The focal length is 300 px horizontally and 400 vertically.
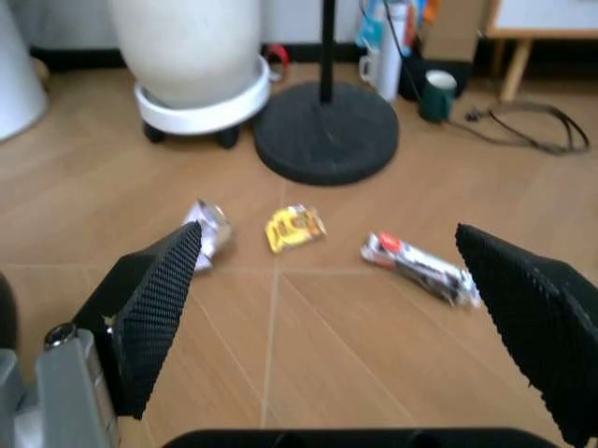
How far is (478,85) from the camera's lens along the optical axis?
1.07 m

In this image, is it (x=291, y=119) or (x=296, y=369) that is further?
(x=291, y=119)

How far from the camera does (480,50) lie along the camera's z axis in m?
1.15

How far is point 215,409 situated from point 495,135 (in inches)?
36.13

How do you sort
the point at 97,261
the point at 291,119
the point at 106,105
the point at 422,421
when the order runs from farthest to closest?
the point at 106,105 → the point at 291,119 → the point at 97,261 → the point at 422,421

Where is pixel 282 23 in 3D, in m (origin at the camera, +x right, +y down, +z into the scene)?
(-0.054, -0.596, 1.183)

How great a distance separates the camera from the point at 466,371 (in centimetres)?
48.9

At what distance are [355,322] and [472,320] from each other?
20.9cm

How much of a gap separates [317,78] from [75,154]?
824 mm

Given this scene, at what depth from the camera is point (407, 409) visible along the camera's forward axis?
0.46m

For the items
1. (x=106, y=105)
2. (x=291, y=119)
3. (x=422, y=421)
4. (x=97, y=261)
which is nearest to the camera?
(x=422, y=421)

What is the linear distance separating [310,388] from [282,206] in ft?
1.12

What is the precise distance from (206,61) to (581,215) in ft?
3.00

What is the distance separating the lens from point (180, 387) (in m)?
0.49

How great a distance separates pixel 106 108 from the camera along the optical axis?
105.9 cm

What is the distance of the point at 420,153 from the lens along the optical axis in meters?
0.84

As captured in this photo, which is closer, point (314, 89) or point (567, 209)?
point (567, 209)

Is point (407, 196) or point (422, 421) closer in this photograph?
point (422, 421)

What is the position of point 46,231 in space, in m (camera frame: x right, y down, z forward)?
(-0.586, 0.007, 0.703)

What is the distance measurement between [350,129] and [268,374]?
0.53 m

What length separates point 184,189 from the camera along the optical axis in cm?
78.1

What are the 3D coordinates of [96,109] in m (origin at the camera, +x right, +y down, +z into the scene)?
(-0.700, -0.308, 1.054)

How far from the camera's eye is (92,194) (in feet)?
2.55
